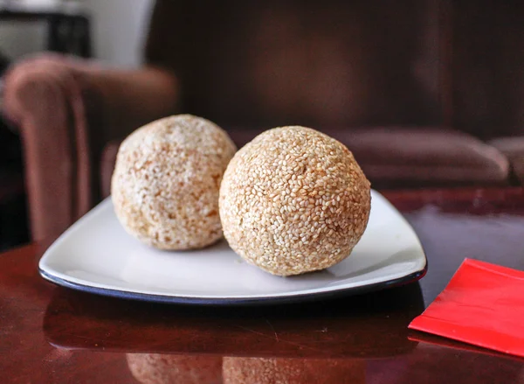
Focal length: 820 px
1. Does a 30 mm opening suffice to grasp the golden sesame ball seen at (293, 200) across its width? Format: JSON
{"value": false}
